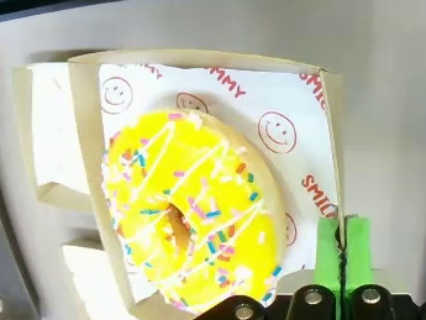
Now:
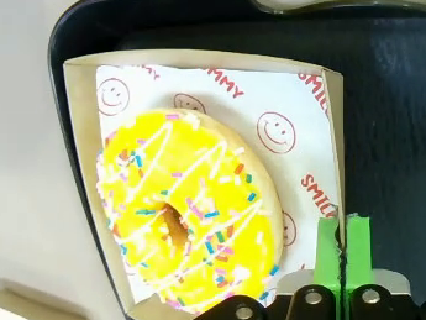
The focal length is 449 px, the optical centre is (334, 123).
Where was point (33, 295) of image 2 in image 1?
hidden
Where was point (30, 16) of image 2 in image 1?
[401, 34]
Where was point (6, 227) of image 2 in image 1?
hidden
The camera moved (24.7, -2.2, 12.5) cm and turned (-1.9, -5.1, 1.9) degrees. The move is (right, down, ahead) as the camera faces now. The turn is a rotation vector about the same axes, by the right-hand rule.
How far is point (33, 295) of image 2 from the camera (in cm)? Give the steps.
Same point in image 1: hidden, so can't triangulate
Depth by eye ≈ 30.0 cm
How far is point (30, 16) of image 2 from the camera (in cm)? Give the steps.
Same point in image 1: (401, 34)
Lens distortion: too large to triangulate
Depth by eye ≈ 20.3 cm
